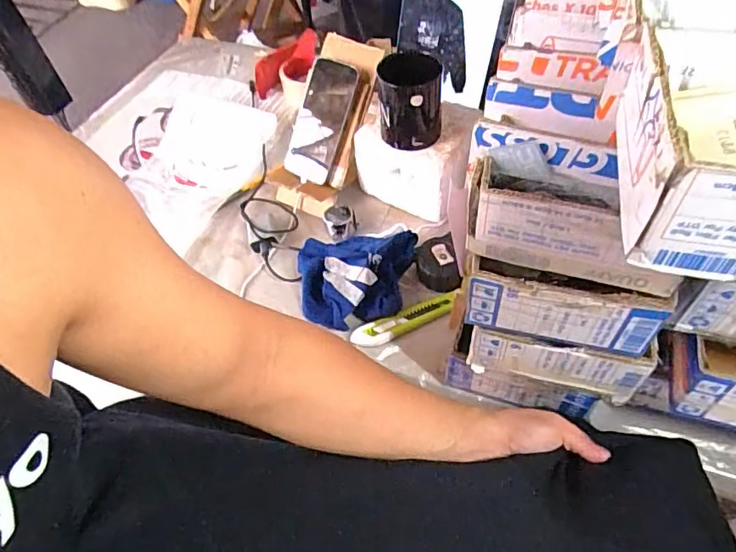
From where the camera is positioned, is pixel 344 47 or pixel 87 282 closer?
pixel 87 282

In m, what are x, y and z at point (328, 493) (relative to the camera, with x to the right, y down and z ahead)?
(-0.031, 0.175, 0.415)

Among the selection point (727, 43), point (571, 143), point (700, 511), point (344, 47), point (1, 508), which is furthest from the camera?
point (344, 47)

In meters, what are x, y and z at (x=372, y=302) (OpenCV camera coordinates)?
(0.005, 0.033, 0.631)

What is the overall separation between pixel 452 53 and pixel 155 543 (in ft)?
2.26

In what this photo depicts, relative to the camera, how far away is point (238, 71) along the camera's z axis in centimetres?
106.4

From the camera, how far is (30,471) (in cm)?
24.3

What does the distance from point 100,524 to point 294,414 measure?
0.16 metres

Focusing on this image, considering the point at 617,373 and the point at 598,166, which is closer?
the point at 598,166

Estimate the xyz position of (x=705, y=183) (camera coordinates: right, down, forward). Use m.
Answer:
(0.158, -0.044, 0.238)

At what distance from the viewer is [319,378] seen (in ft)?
1.30

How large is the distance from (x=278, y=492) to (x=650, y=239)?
0.33m

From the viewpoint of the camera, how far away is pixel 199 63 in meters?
1.11

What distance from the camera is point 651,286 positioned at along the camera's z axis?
14.39 inches

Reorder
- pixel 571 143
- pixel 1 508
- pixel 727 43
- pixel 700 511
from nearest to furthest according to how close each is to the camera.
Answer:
pixel 1 508
pixel 727 43
pixel 571 143
pixel 700 511

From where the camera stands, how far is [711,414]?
46.1cm

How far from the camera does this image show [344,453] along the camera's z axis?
16.82 inches

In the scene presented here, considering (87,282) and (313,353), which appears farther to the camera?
(313,353)

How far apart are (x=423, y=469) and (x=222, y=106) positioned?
74.8 centimetres

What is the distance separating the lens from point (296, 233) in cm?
76.4

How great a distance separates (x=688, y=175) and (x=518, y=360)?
0.898 feet

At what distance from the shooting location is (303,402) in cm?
39.8

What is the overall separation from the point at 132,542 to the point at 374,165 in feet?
1.81
